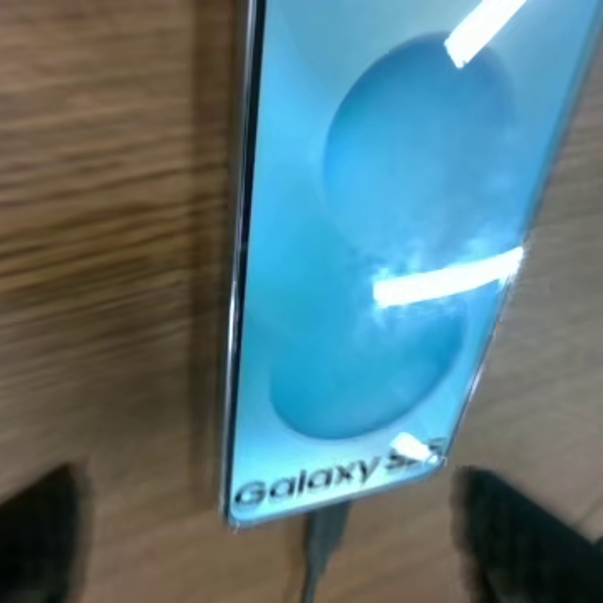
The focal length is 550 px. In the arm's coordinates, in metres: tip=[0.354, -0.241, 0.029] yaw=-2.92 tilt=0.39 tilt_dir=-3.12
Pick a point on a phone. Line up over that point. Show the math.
Phone: pixel (406, 99)
Spot straight below the gripper: (228, 393)
Gap right in the image ≈ 0.034 m
Gap up in the image ≈ 0.060 m
Image right, in the arm's axes = (cos(yaw), sin(yaw)) = (cos(-2.92), sin(-2.92)) = (-0.976, -0.220)
Image up, in the arm's axes = (-sin(yaw), cos(yaw)) = (0.220, -0.976)
Move = gap right · image right + gap up · image up = 0.034 · (-0.976, -0.220) + 0.060 · (0.220, -0.976) = (-0.020, -0.066) m
Goal = tip + move = (0.354, -0.241) + (-0.020, -0.066) = (0.334, -0.307) m
Length of the move = √((-0.020)² + (-0.066)²) = 0.069 m
Already lined up (within 0.02 m)? 0.069 ≥ 0.02, so no
